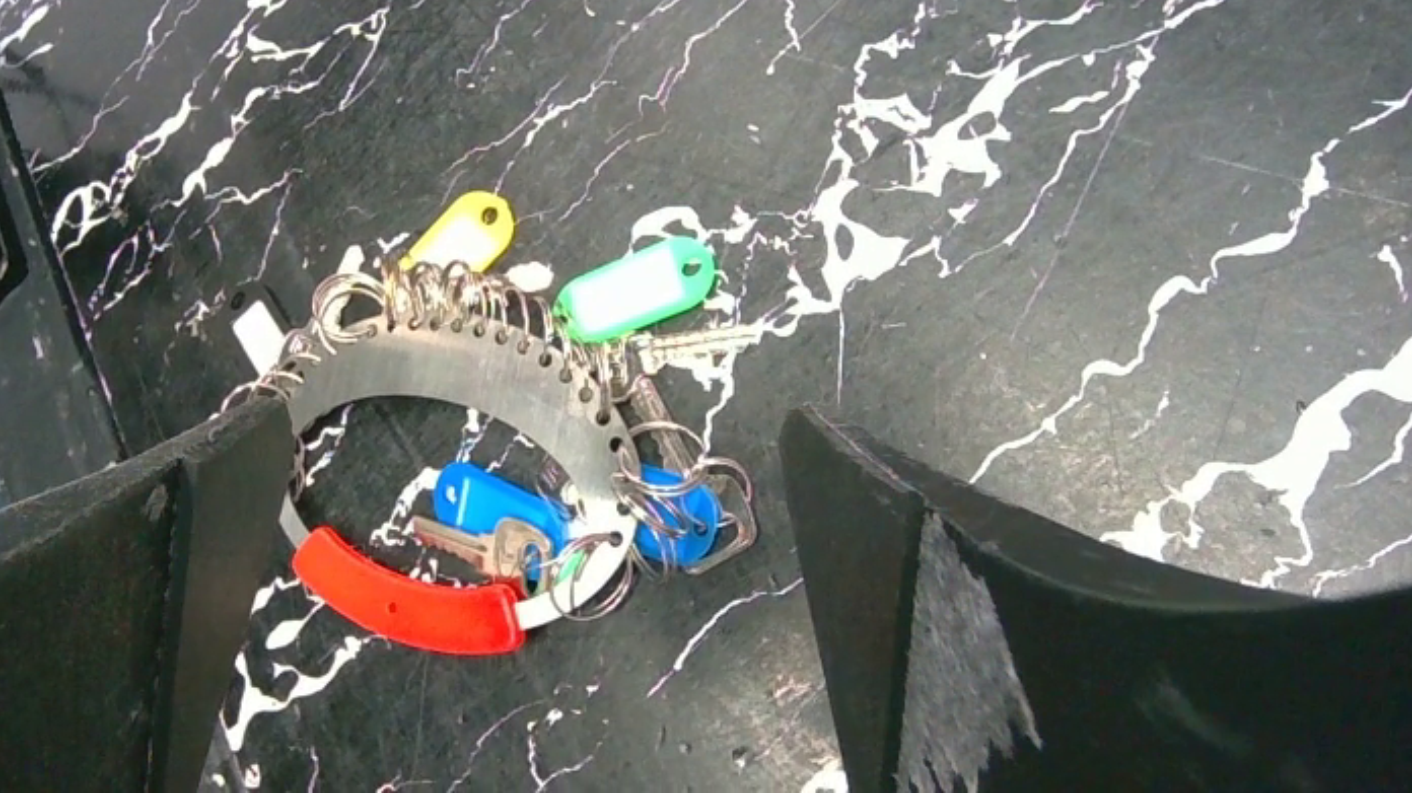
Give an estimate of the overall length of the green key located at (644, 286). [centimetres] Just the number.
=> 4.5
gripper aperture needed for the green key located at (644, 286) (centimetres)? Just the number.
=> 2.0
If I'm looking through this camera, how far away is the green key located at (644, 286) (centimetres)? Just the number.
=> 24.5
